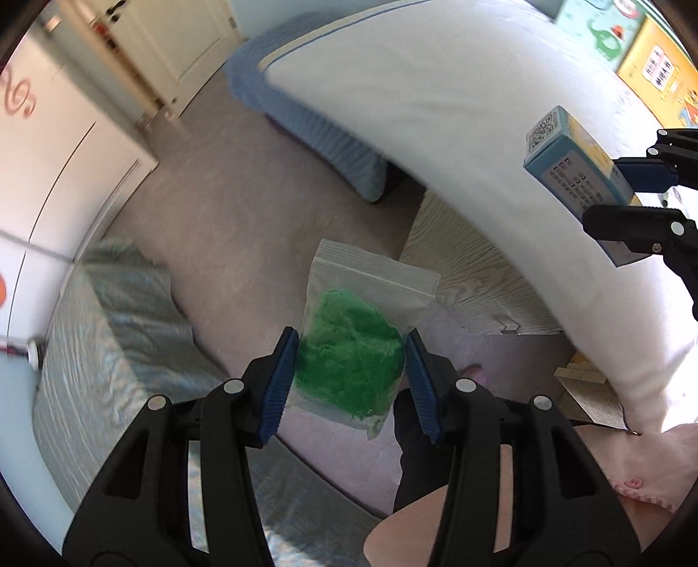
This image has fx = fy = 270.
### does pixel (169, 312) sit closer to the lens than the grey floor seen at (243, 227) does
yes

